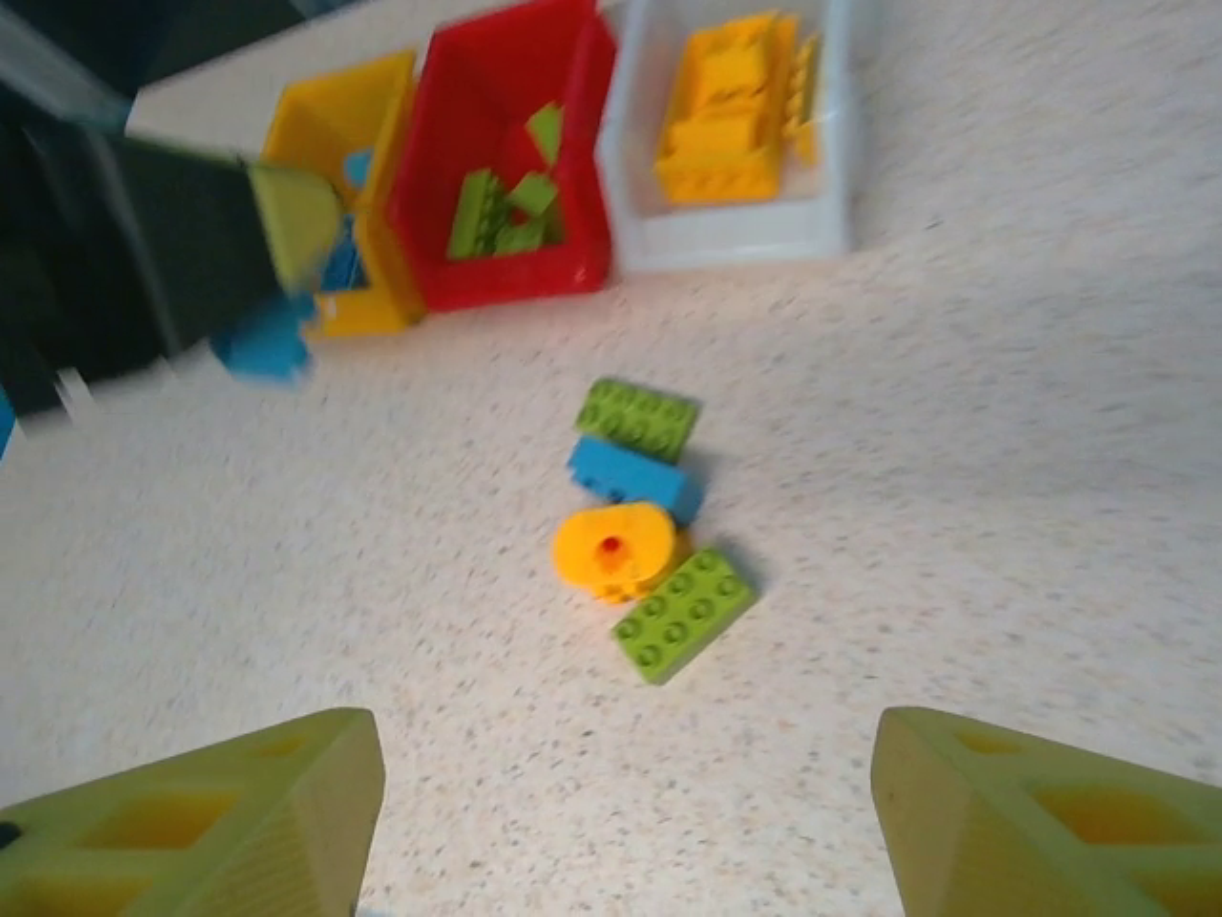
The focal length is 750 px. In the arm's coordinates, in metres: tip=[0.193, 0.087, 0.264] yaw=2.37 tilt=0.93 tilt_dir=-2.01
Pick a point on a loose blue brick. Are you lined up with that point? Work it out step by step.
Loose blue brick: at (636, 474)
Where the gripper would land if it went straight down: (869, 766)
Error right in the image ≈ -0.088 m
Error up in the image ≈ 0.133 m
Image right, in the arm's axes = (cos(yaw), sin(yaw)) = (cos(2.37), sin(2.37)) = (-0.717, 0.697)
Image up, in the arm's axes = (-sin(yaw), cos(yaw)) = (-0.697, -0.717)
Move = error right × image right + error up × image up = -0.088 × (-0.717, 0.697) + 0.133 × (-0.697, -0.717) = (-0.030, -0.157) m
New position = tip + move = (0.193, 0.087) + (-0.030, -0.157) = (0.163, -0.070) m
Length of the move = √((-0.030)² + (-0.157)²) = 0.160 m
Lined up (within 0.02 m)? 0.160 ≥ 0.02, so no
